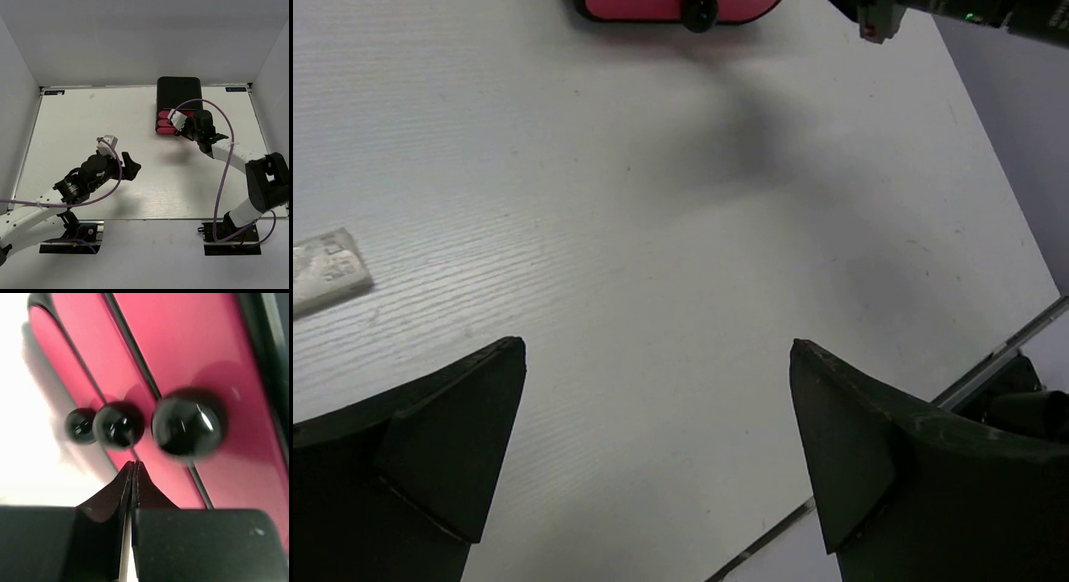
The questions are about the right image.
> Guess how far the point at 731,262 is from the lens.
36.9 centimeters.
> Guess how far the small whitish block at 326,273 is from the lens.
23.6 centimeters.
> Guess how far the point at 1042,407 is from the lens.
40.3 centimeters.
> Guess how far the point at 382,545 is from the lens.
7.9 centimeters.
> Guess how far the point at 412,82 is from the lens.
29.1 centimeters.
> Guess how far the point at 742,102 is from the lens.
41.3 centimeters.
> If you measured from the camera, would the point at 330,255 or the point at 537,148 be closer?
The point at 330,255 is nearer.
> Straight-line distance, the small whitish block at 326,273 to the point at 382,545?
roughly 20.8 centimeters
